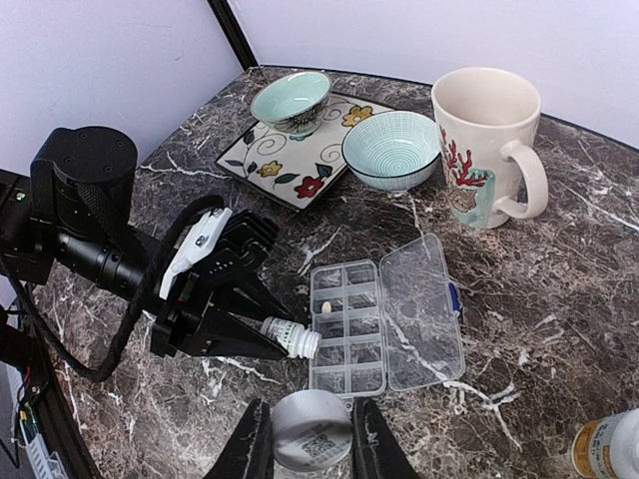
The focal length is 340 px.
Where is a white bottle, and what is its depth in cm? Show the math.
Location: (301, 341)
Edges: (263, 325), (316, 350)
Apparent size = √((316 − 263)² + (350 − 325)²) = 59 px
Physical size ≈ 4.7 cm
Depth = focal length × physical size ÷ apparent size = 340 × 4.7 ÷ 59 = 27.1 cm
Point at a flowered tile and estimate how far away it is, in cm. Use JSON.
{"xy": [290, 169], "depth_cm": 44.8}
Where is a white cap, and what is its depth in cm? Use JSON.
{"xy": [312, 421], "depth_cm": 8.3}
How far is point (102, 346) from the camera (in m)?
0.393
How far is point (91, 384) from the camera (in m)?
0.362
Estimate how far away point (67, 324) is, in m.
0.442
